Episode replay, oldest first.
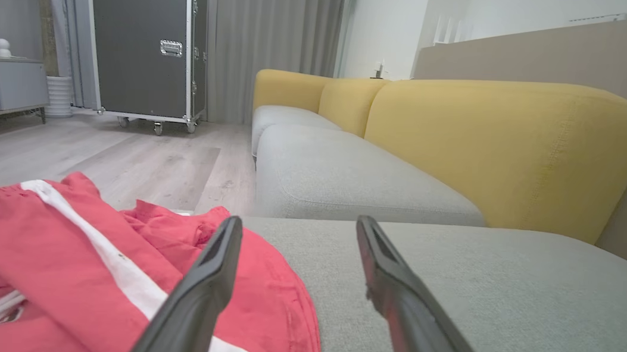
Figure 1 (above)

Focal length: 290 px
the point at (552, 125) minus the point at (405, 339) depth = 0.64 m
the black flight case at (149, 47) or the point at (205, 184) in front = the point at (205, 184)
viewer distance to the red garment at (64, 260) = 0.18 m
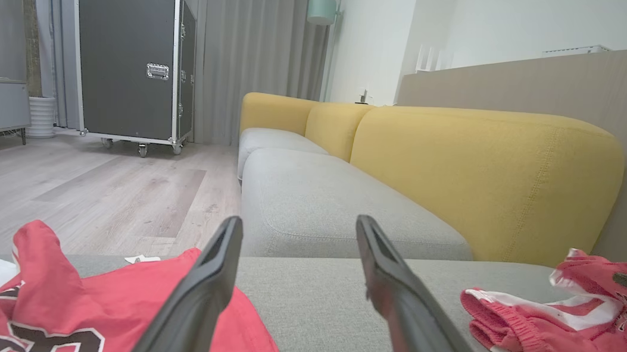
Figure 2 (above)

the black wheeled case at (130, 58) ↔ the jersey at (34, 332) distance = 2.47 m
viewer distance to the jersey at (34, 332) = 0.20 m
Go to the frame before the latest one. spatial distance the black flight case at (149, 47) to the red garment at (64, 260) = 2.50 m
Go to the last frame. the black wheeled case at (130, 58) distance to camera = 2.14 m
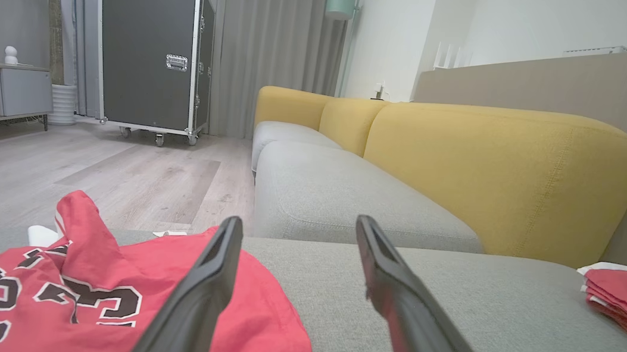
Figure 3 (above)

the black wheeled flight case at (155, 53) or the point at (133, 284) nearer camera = the point at (133, 284)
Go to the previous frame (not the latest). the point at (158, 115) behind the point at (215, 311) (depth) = 2.22 m
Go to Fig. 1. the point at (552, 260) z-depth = 0.44 m
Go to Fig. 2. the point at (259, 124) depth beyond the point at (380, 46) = 0.54 m
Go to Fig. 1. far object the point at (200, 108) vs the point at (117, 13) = the point at (200, 108)
